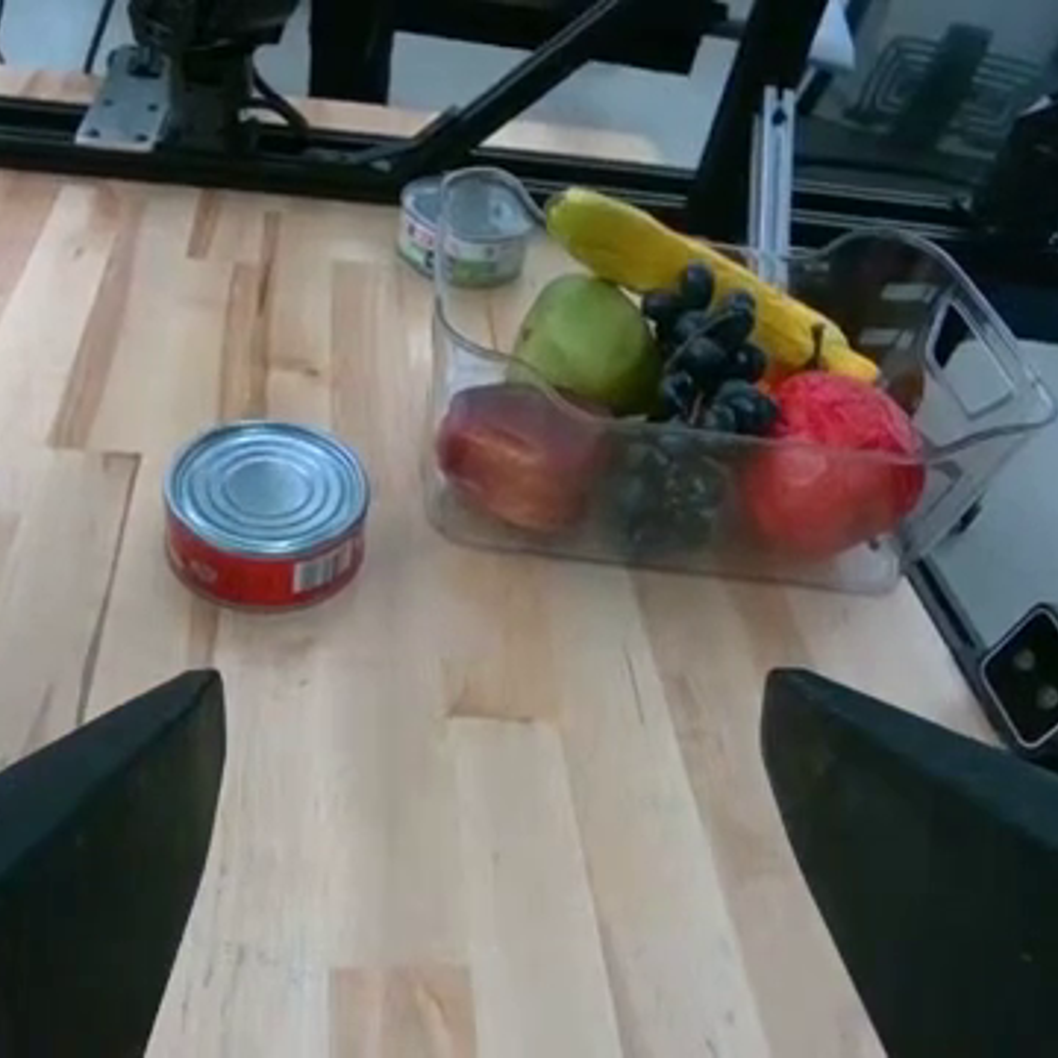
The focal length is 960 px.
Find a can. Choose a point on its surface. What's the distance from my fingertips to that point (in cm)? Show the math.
Where the fingertips would meet: at (502, 705), depth: about 11.0 cm
Can: at (265, 483), depth: about 39.5 cm
Ahead = object depth - fingertip depth = 39.5 - 11.0 = 28.5 cm
Right of the fingertips: about -7.1 cm
Down from the fingertips: about -4.2 cm
Straight-line distance = sqrt(ahead^2 + right^2 + down^2) = sqrt(28.5^2 + (-7.1)^2 + (-4.2)^2) = 29.7 cm
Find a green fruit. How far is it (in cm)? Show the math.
Pixel: (586, 339)
Edges: (526, 311), (659, 367)
Apparent size = sqrt((659 - 526)^2 + (367 - 311)^2) = 144 px
Real size: about 7.0 cm
Distance = focal length * real size / apparent size = 960 * 7.0 / 144 = 46.7 cm
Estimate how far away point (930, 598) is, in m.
0.443
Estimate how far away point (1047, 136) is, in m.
0.667
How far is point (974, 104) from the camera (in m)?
1.715
